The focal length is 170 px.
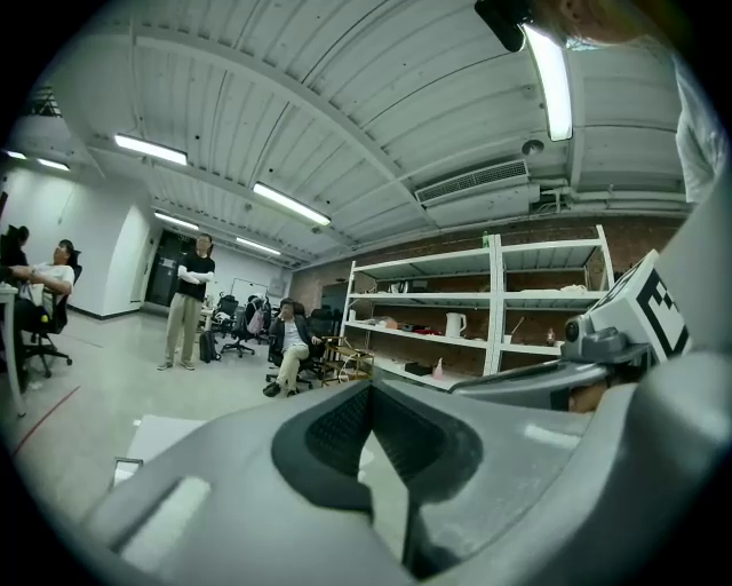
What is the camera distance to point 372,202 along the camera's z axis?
2481 millimetres

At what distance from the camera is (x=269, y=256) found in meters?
4.922

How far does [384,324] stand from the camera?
2.181 metres

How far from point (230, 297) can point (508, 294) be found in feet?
18.501

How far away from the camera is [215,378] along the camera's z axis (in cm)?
162.9

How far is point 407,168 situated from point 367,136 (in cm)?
60.9

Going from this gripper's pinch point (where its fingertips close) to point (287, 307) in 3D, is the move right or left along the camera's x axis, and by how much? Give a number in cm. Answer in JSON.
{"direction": "left", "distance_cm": 104.5}

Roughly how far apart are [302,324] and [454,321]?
1.890m

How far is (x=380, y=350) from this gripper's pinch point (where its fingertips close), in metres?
2.779

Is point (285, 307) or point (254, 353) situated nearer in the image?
point (285, 307)

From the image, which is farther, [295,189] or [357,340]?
[357,340]

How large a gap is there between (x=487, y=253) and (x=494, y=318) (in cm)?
59.4

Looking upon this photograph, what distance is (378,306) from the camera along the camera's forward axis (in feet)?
9.797

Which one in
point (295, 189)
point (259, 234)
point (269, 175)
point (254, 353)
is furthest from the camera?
point (259, 234)

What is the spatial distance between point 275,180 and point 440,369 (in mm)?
3269

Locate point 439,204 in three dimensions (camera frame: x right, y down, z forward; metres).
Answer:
(0.876, -1.131, 1.893)

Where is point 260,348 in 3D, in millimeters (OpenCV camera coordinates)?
(-2528, 1227, 3572)

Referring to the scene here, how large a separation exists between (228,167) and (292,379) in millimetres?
3078

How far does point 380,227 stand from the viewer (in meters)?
3.198

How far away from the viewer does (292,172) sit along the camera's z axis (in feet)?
6.479

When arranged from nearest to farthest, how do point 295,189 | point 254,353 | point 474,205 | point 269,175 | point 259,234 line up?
point 474,205
point 269,175
point 295,189
point 254,353
point 259,234

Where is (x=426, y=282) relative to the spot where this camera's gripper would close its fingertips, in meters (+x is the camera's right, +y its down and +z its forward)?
(0.620, -0.206, 1.716)

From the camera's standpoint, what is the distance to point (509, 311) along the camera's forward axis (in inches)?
62.89

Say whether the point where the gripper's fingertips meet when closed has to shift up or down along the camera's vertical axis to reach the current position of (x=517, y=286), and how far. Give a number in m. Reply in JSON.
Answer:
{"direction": "up", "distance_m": 0.159}

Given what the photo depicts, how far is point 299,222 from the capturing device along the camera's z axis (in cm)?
299.8

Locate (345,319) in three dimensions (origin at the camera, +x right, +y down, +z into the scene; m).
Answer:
(-0.343, 0.365, 2.613)

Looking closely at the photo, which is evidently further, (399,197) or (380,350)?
(380,350)
